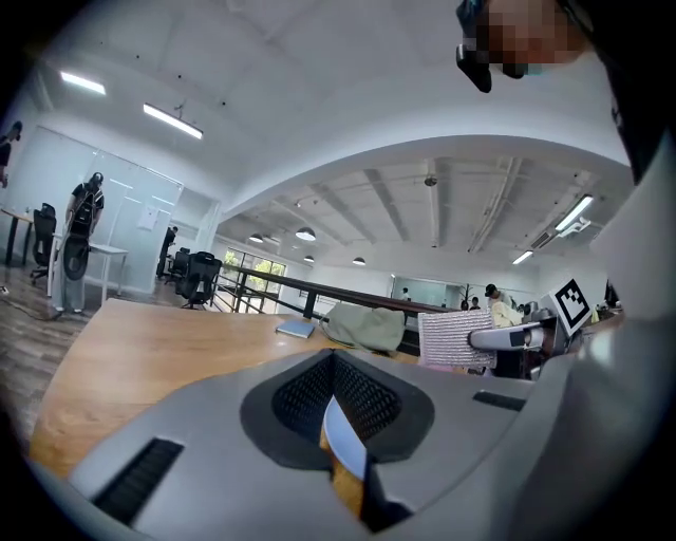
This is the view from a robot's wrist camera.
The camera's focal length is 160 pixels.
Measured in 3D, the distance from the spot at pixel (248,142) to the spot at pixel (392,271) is 5.42 m.
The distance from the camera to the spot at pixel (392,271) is 5.42 m.
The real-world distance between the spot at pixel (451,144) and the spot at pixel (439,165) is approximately 2.03 m.
